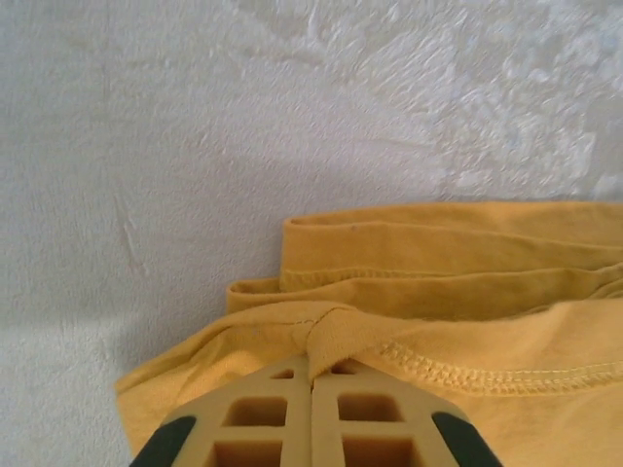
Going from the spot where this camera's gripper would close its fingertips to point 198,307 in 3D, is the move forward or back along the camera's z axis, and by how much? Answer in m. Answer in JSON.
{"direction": "forward", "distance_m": 0.022}

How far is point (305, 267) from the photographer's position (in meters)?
0.113

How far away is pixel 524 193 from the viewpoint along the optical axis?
0.431 ft

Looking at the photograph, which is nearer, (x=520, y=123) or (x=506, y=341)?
(x=506, y=341)

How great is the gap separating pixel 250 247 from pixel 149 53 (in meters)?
0.063

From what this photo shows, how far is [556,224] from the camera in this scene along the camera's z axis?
0.131 meters

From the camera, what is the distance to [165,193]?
0.365 feet

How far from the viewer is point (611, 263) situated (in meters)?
0.131

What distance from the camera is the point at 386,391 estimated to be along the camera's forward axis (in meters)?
0.071

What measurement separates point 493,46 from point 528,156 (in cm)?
3.9

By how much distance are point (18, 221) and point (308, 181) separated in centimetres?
8.3

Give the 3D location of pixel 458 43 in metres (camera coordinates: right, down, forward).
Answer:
(0.049, -0.061, 0.122)

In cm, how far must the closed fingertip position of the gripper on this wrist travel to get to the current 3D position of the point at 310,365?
1.3

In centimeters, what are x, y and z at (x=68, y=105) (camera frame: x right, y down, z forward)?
(-6.7, -3.5, 10.4)

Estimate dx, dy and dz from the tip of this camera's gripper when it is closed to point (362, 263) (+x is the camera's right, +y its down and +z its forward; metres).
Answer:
(0.016, -0.024, 0.022)

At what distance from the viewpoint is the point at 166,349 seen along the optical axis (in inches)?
4.54

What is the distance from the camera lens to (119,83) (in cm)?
10.6

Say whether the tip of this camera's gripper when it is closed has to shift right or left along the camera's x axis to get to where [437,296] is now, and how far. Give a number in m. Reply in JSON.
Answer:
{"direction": "right", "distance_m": 0.040}

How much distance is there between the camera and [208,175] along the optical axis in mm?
113

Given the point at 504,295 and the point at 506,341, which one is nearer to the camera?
the point at 506,341

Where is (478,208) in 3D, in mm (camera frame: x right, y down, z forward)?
(57, -7, 125)

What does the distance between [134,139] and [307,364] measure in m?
0.078

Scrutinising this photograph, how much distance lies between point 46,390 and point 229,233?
71 millimetres

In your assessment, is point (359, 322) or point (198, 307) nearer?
point (359, 322)

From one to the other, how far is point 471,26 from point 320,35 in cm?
5.1
